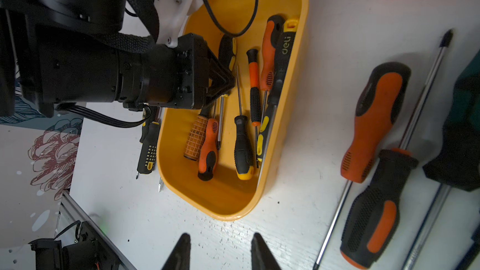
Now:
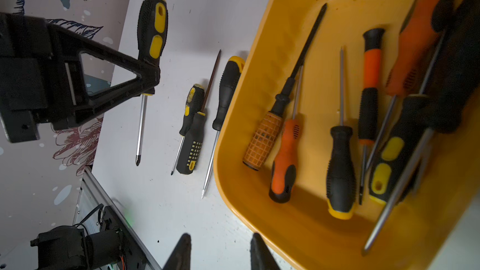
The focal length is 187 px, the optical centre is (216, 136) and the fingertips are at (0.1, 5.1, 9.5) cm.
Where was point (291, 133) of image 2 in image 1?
[211, 129]
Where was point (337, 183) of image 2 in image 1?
[239, 154]
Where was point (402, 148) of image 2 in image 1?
[268, 121]
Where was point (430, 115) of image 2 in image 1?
[276, 98]
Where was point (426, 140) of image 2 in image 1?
[274, 113]
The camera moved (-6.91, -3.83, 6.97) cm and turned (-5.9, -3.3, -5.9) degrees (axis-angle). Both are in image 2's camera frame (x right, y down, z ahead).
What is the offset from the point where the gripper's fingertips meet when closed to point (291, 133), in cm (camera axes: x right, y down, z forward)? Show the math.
In image 1: (211, 129)
Lens distortion: small
Without the rotation = (211, 129) rotated by (5.9, 3.3, 5.9) degrees = (224, 110)
Shift in x = 224 - 291 = -67 px
Pixels from centre = 224 - 216 = 8 px
Depth = (focal length * move right - pixels from centre * move ahead) / shift = (187 * (-6.91) - 8 * 6.97) / (-67) = (-1292.17 - 55.76) / (-67) = -1347.93 / (-67) = 20.1 cm
Right of the camera = (x - centre x) * depth / focal length = (291 - 216) * 20.1 / 187 = 8.1 cm
Down from the camera = (y - centre y) * depth / focal length = (133 - 136) * 20.1 / 187 = -0.3 cm
From the fingertips = (right, down, depth) - fingertips = (8.1, -0.3, 20.1) - (0.1, 5.1, 9.5) = (8.0, -5.4, 10.6) cm
Between the fingers? no
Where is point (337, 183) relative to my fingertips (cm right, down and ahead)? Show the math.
In image 1: (239, 154)
Lens distortion: small
Without the rotation = (239, 154) rotated by (5.9, 3.3, 5.9) degrees = (249, 138)
Shift in x = 249 - 337 = -88 px
Pixels from centre = 249 - 216 = 33 px
Depth = (focal length * move right - pixels from centre * move ahead) / shift = (187 * (-6.91) - 33 * 6.97) / (-88) = (-1292.17 - 230.01) / (-88) = -1522.18 / (-88) = 17.3 cm
Right of the camera ~ 11.2 cm
Down from the camera ~ 4.0 cm
From the fingertips = (right, down, depth) - fingertips = (11.2, 4.0, 17.3) - (0.1, 5.1, 9.5) = (11.1, -1.1, 7.8) cm
Between the fingers? no
